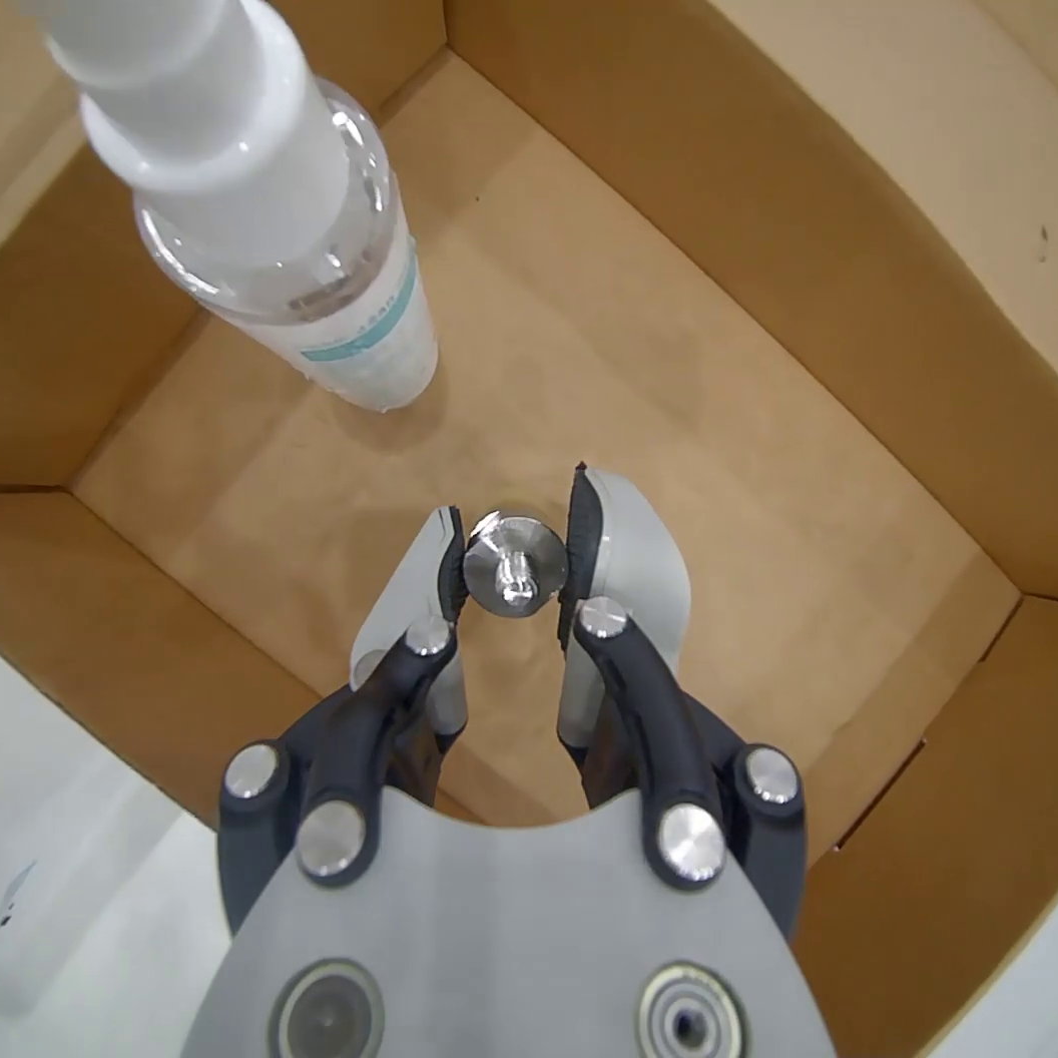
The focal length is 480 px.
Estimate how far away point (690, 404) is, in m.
0.171
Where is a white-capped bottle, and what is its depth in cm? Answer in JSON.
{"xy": [261, 177], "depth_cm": 5.5}
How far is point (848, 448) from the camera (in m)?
0.176
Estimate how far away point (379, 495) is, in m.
0.163
